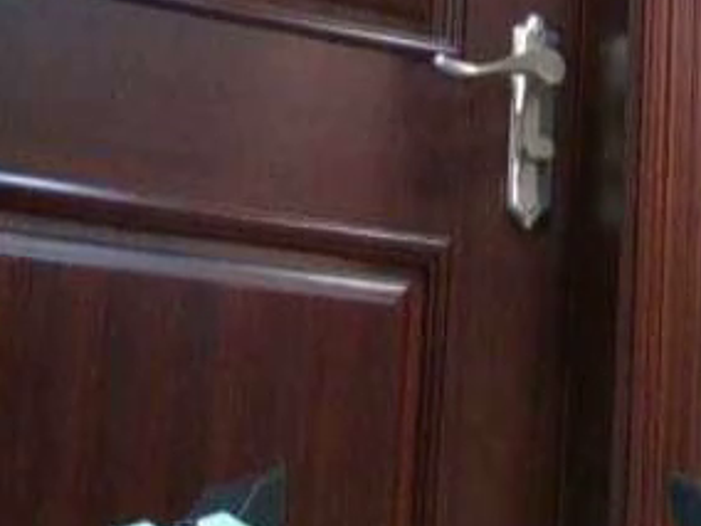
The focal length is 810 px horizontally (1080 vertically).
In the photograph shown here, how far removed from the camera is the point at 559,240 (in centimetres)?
71.5

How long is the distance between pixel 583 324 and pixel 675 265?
0.316 ft

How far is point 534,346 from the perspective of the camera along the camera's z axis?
2.343 feet

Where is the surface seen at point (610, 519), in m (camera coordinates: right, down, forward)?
(0.207, 0.152, 0.615)

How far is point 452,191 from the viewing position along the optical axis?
712mm

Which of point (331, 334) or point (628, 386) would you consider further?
point (331, 334)

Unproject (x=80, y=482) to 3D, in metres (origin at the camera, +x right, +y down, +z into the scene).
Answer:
(-0.208, 0.129, 0.660)

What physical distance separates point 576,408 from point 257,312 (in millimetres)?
281

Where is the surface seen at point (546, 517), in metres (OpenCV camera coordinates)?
(0.178, 0.170, 0.704)

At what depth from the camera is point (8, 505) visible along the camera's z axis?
2.138 ft

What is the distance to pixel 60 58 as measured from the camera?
0.67 m

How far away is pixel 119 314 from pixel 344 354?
18.4cm

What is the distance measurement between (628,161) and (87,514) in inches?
18.93

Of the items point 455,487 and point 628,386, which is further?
point 455,487

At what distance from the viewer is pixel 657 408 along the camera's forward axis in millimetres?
605

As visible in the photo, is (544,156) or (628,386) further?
(544,156)

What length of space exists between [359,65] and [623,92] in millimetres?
229

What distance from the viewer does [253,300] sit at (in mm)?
685

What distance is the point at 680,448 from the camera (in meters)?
0.60

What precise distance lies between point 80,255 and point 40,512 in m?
0.15

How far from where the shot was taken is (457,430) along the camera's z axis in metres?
0.70
